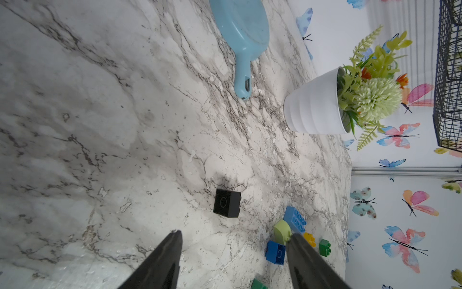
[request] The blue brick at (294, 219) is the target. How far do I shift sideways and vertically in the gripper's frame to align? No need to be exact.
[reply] 13 cm right, then 20 cm down
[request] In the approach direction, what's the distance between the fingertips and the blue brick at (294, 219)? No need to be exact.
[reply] 18 cm
